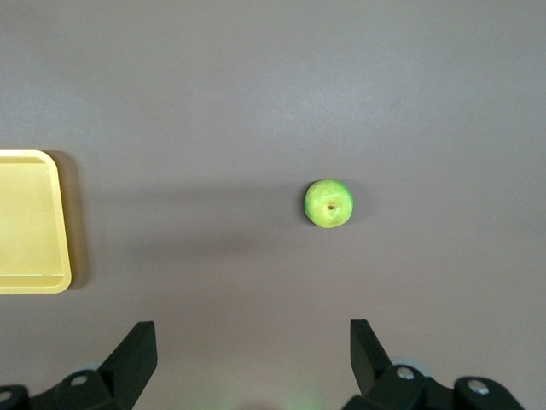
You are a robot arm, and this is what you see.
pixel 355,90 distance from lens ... 56 centimetres
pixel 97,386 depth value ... 10 centimetres
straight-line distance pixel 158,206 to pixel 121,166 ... 10 centimetres
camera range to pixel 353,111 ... 57 centimetres
